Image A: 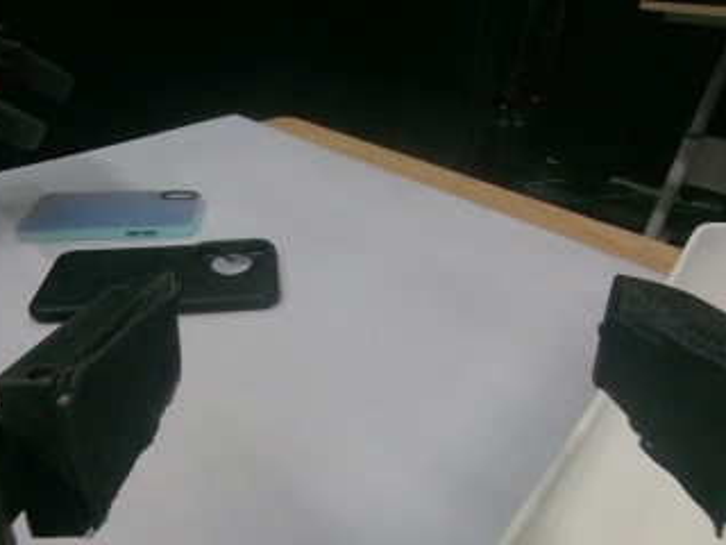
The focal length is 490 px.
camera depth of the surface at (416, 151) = 1.710 m
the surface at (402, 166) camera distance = 0.604 m
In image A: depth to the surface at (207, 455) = 0.240 m
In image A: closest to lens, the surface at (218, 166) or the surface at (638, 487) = the surface at (638, 487)
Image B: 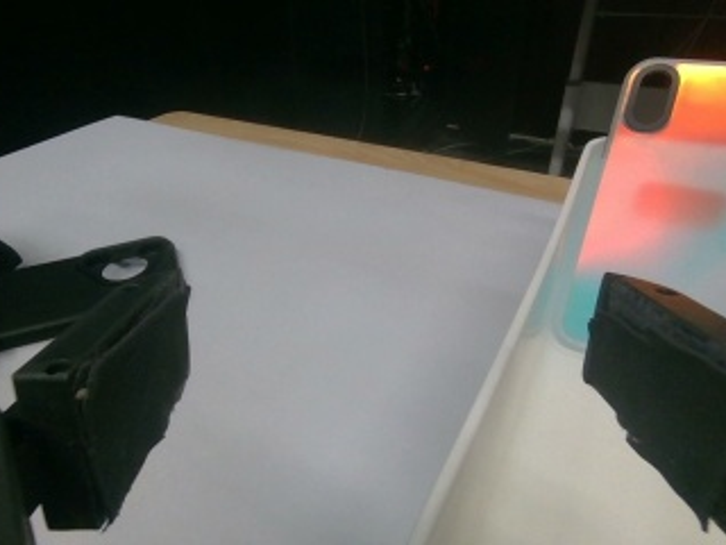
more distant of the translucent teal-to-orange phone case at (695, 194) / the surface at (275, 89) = the surface at (275, 89)
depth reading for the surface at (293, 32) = 1.468 m
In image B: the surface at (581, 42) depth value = 1.469 m
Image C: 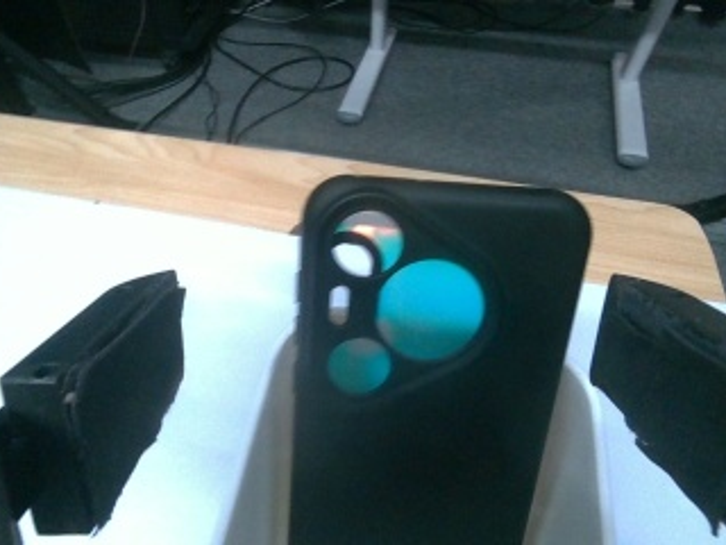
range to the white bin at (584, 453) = 0.145 m
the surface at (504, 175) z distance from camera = 1.293 m
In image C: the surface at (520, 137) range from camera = 1.378 m
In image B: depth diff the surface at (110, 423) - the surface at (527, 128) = -1.950 m
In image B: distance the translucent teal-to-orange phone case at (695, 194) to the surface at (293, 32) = 1.450 m
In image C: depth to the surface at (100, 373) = 0.066 m
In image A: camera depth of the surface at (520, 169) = 2.068 m
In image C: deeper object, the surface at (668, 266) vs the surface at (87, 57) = the surface at (87, 57)
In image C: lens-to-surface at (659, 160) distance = 1.339 m
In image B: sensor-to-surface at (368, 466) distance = 0.213 m
